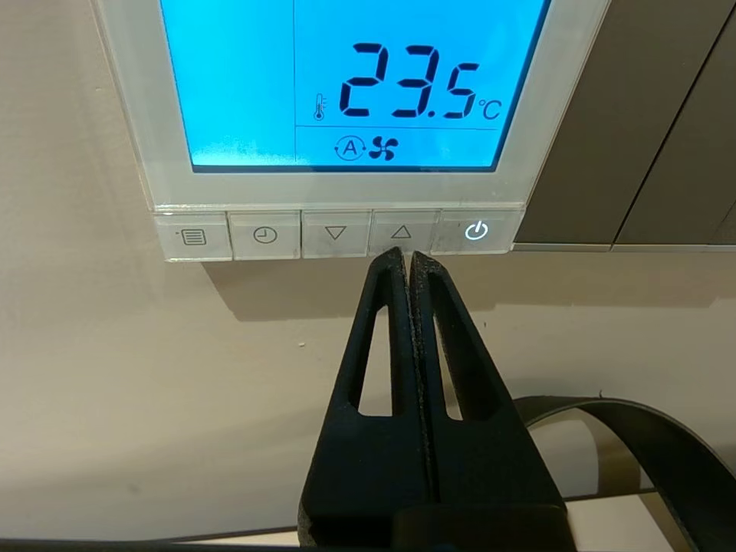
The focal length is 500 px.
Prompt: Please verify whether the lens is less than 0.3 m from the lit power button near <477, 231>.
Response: Yes

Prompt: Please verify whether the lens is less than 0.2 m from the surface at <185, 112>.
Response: Yes

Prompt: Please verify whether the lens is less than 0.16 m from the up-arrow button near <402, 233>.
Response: Yes

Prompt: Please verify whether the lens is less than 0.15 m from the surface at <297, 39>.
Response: Yes

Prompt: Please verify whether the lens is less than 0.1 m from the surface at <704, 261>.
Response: No

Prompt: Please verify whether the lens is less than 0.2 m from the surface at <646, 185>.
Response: Yes

